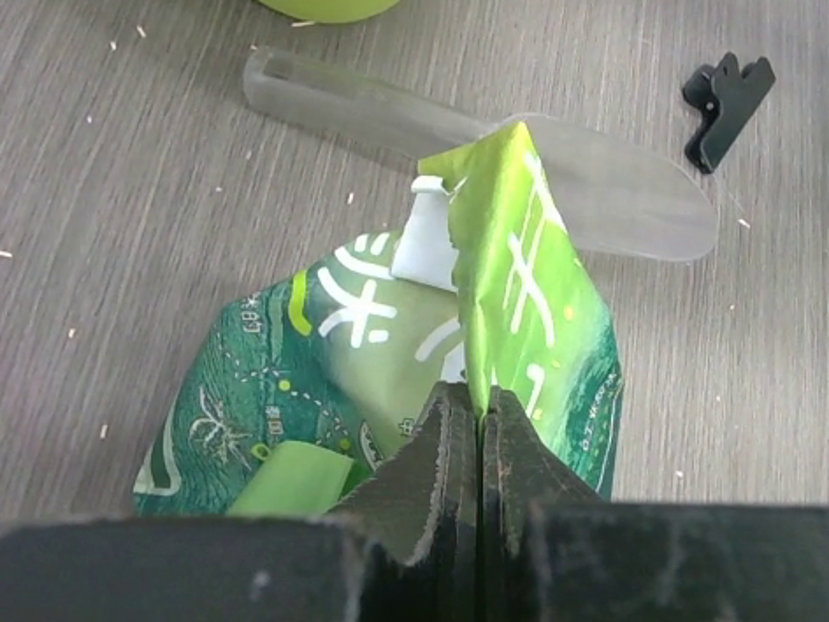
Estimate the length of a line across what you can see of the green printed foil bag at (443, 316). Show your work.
Real size ≈ 10.5 cm
Edges: (212, 330), (607, 307)
Apparent size = √((607 - 212)² + (330 - 307)²) = 396 px
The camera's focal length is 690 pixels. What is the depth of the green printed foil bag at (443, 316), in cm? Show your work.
Depth = focal length · real size / apparent size = 690 · 10.5 / 396 = 18.3 cm
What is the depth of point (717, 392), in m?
0.376
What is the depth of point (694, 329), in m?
0.380
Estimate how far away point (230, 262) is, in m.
0.294
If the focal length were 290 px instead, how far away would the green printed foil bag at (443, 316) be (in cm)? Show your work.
Depth = focal length · real size / apparent size = 290 · 10.5 / 396 = 7.7 cm
